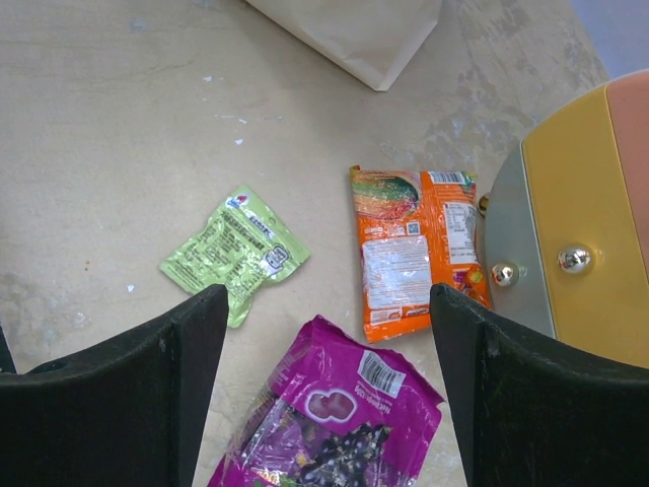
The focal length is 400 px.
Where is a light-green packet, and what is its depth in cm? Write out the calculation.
Position in the image: (244, 249)
Edge pixels: (205, 228), (261, 284)
Size in the image = sqrt((261 - 205)**2 + (284 - 228)**2) = 79 px
Physical size ~ 7.1 cm
Distance = focal length * physical size / size in the image = 400 * 7.1 / 79 = 35.9 cm
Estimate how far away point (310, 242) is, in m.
0.377
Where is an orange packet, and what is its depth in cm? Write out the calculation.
Position in the image: (416, 217)
Edge pixels: (414, 172), (428, 326)
Size in the image = sqrt((428 - 414)**2 + (326 - 172)**2) = 155 px
Physical size ~ 14.5 cm
Distance = focal length * physical size / size in the image = 400 * 14.5 / 155 = 37.4 cm
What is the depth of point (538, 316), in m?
0.318
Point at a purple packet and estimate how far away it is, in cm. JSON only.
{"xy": [346, 415], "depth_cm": 29.2}
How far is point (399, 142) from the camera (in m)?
0.418
